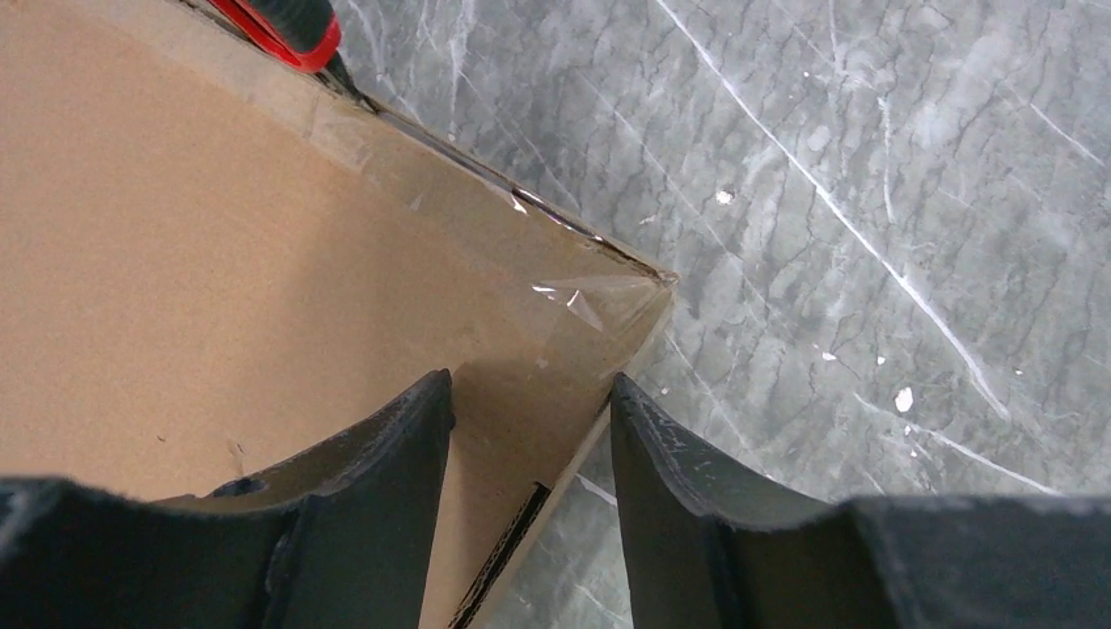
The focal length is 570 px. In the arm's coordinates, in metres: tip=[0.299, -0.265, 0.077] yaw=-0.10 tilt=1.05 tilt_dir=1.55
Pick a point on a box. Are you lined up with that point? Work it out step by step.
Box: pixel (267, 256)
Spot straight below the gripper: (530, 384)
Error right in the image ≈ -0.075 m
Error up in the image ≈ 0.036 m
Image right, in the arm's axes = (cos(yaw), sin(yaw)) = (cos(-0.10), sin(-0.10)) = (0.995, -0.100)
Image up, in the arm's axes = (-sin(yaw), cos(yaw)) = (0.100, 0.995)
Move = error right * image right + error up * image up = -0.075 * (0.995, -0.100) + 0.036 * (0.100, 0.995) = (-0.071, 0.043) m
Goal = tip + move = (0.299, -0.265) + (-0.071, 0.043) = (0.228, -0.222) m
Distance to move = sqrt((-0.071)^2 + 0.043^2) = 0.083 m
Lined up (within 0.02 m)? 0.083 >= 0.02, so no
